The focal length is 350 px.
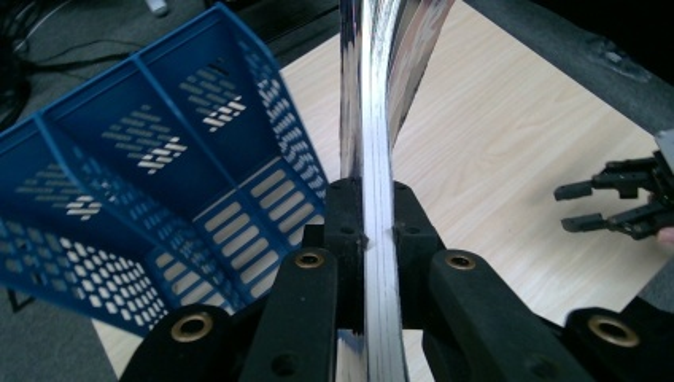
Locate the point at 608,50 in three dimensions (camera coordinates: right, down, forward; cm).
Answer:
(120.7, -62.8, 152.2)

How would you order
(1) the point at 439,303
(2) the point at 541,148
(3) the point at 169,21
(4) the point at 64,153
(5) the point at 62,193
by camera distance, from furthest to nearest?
(3) the point at 169,21 → (2) the point at 541,148 → (5) the point at 62,193 → (4) the point at 64,153 → (1) the point at 439,303

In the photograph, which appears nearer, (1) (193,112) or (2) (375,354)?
(2) (375,354)

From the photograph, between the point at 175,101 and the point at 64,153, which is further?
the point at 175,101

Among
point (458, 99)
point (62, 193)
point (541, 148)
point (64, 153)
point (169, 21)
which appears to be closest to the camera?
point (64, 153)

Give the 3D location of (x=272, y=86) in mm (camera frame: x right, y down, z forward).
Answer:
(-61, -99, 327)

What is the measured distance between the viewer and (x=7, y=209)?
301 millimetres

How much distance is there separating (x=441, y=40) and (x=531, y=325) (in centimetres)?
65.8

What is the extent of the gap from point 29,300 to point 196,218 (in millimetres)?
1044

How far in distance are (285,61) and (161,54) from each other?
128.9cm

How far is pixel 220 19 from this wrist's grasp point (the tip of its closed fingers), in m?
0.278

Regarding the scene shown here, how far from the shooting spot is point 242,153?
0.481 meters

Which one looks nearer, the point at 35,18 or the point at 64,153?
the point at 64,153

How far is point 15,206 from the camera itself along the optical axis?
0.306m

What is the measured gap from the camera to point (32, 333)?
1076 mm

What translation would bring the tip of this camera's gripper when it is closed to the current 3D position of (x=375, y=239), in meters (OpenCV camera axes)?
(0.000, 0.004, -0.033)

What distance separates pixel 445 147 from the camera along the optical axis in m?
0.537

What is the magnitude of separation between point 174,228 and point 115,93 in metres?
0.158

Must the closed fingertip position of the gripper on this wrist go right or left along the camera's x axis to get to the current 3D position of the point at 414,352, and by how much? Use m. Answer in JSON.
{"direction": "right", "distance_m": 0.086}

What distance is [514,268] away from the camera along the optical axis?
18.12 inches

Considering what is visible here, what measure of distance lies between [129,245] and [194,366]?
0.483m

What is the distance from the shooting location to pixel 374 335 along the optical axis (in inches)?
2.79

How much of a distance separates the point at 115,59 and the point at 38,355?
4.091 ft

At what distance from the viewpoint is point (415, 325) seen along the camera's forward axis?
8.3cm

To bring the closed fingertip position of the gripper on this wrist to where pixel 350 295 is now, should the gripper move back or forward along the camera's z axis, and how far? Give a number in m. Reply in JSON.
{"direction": "back", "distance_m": 0.032}

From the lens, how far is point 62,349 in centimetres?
105.3

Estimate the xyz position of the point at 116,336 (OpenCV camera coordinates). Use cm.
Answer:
(-29.4, 19.4, 45.7)
